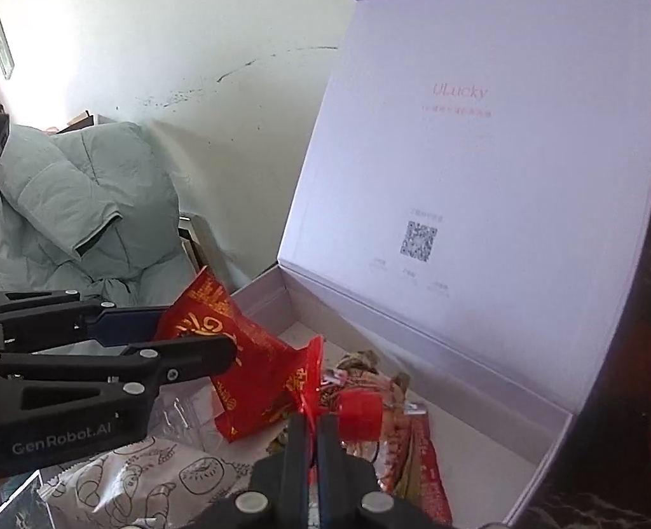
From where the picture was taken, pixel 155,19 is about 21.4 inches away.
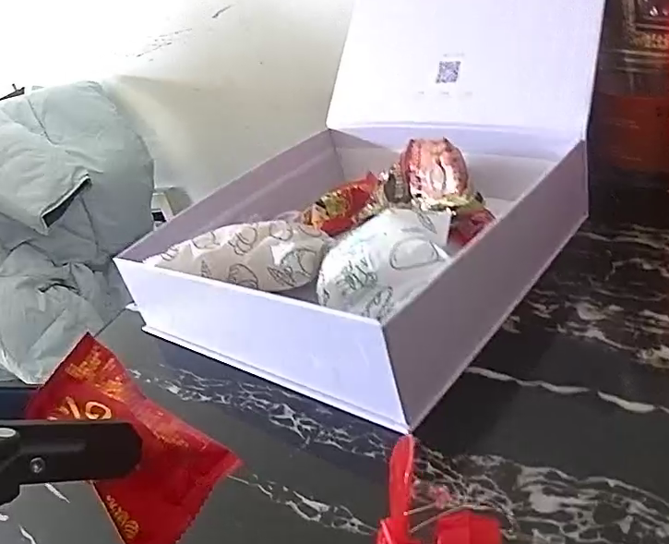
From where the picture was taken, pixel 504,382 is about 10.0 inches away.
